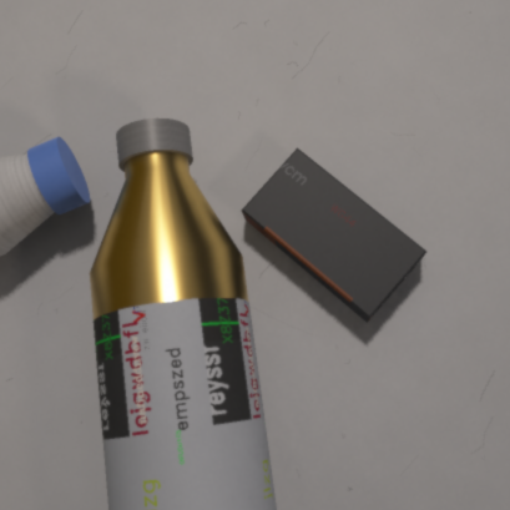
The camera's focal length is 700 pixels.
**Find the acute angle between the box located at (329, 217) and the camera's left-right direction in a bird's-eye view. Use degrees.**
42°

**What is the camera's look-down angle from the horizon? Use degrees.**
77°

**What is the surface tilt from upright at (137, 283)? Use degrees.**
80°

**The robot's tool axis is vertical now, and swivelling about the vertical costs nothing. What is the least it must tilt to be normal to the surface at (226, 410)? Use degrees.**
41°

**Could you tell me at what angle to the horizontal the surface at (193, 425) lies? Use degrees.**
16°

